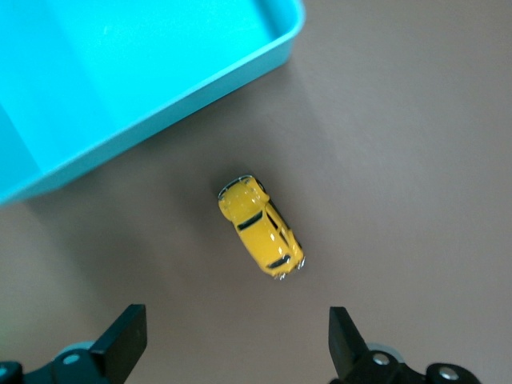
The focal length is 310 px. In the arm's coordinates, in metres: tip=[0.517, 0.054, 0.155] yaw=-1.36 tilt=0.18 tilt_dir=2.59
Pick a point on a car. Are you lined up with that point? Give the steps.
Car: at (246, 204)
Going straight down, the gripper lands at: (265, 230)
Gap right in the picture ≈ -0.019 m
Gap up in the picture ≈ 0.022 m
Picture right, in the arm's axes = (cos(yaw), sin(yaw)) = (cos(-1.36), sin(-1.36)) = (0.209, -0.978)
Picture up, in the arm's axes = (-sin(yaw), cos(yaw)) = (0.978, 0.209)
Move = gap right × picture right + gap up × picture up = -0.019 × (0.209, -0.978) + 0.022 × (0.978, 0.209) = (0.018, 0.023) m
Target = tip + move = (0.517, 0.054) + (0.018, 0.023) = (0.535, 0.077) m
Distance to move = √(0.018² + 0.023²) = 0.029 m
Lined up (within 0.02 m)? 0.029 ≥ 0.02, so no
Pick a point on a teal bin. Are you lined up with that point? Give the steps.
Teal bin: at (98, 74)
Going straight down, the gripper lands at: (265, 230)
Gap right in the picture ≈ -0.172 m
Gap up in the picture ≈ 0.151 m
Picture right, in the arm's axes = (cos(yaw), sin(yaw)) = (cos(-1.36), sin(-1.36)) = (0.209, -0.978)
Picture up, in the arm's axes = (-sin(yaw), cos(yaw)) = (0.978, 0.209)
Move = gap right × picture right + gap up × picture up = -0.172 × (0.209, -0.978) + 0.151 × (0.978, 0.209) = (0.112, 0.200) m
Target = tip + move = (0.517, 0.054) + (0.112, 0.200) = (0.629, 0.254) m
Distance to move = √(0.112² + 0.200²) = 0.229 m
Lined up (within 0.02 m)? 0.229 ≥ 0.02, so no
